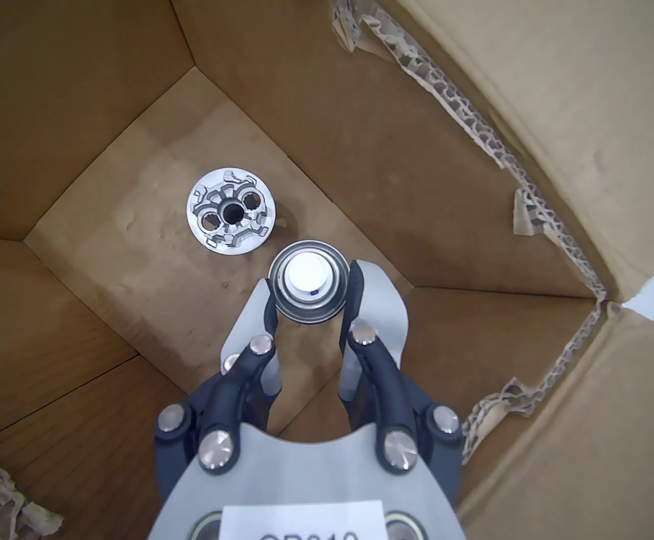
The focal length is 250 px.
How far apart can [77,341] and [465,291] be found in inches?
10.91

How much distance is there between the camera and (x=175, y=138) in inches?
8.30

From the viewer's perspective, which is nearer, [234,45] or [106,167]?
[234,45]

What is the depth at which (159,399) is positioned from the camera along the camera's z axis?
18.7 cm

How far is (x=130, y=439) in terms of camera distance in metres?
0.14

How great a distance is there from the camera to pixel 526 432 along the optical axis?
0.09 m

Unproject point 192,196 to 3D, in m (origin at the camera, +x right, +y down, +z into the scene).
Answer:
(-0.083, -0.049, 0.160)

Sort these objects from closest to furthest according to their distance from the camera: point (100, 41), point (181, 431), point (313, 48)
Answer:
point (181, 431), point (313, 48), point (100, 41)

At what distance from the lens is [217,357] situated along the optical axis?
0.22m

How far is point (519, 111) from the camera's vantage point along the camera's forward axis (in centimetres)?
7.6

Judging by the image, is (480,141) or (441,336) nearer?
(480,141)

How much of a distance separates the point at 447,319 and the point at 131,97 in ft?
0.96

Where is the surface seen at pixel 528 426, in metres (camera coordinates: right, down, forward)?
(0.080, 0.058, 0.088)

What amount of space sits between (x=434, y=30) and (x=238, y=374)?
0.417 ft

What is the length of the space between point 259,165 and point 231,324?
145 mm

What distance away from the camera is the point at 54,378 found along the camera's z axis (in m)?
0.13

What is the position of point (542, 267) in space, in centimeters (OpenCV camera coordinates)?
(9.9, -0.2, 10.4)

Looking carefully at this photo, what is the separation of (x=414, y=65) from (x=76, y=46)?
0.642ft

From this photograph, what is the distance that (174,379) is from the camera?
0.21 meters

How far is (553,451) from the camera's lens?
3.19 inches

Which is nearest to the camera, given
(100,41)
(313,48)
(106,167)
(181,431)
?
(181,431)

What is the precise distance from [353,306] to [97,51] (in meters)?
0.22
